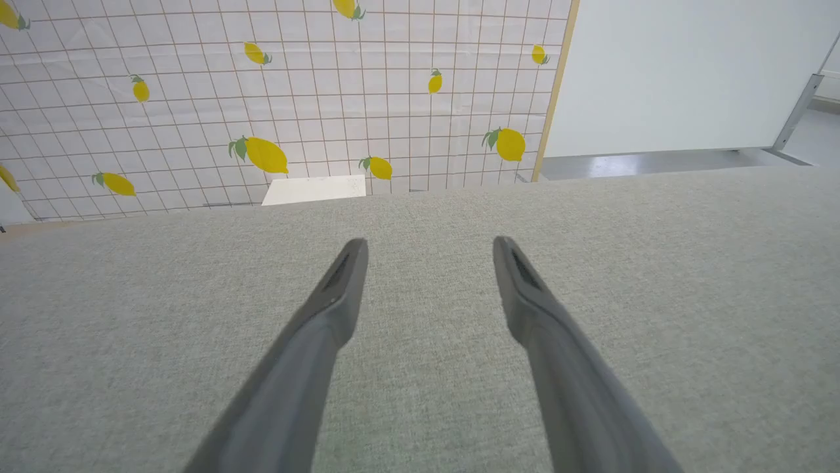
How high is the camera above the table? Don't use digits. One hundred thirty-five millimetres.
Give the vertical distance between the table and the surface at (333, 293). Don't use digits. Seventy-three millimetres.
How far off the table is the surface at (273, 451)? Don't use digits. Seventy-four millimetres.
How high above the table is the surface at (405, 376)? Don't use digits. Zero millimetres.
